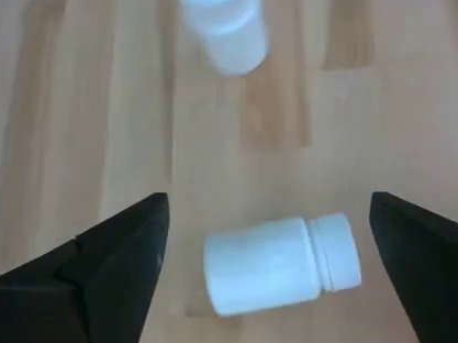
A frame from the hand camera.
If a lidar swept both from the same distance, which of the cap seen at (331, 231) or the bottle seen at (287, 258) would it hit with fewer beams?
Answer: the cap
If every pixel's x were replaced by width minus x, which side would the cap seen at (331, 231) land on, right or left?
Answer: left
